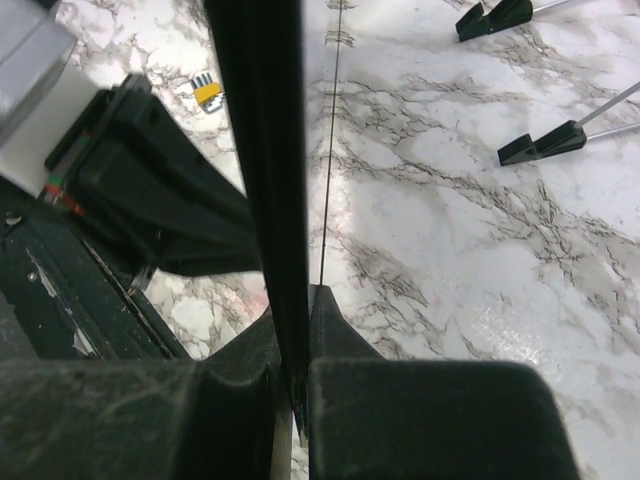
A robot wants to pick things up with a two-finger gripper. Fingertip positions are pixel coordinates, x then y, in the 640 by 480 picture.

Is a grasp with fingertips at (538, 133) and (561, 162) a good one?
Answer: Yes

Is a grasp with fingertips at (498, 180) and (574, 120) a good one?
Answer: Yes

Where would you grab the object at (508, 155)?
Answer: [[533, 133], [545, 167]]

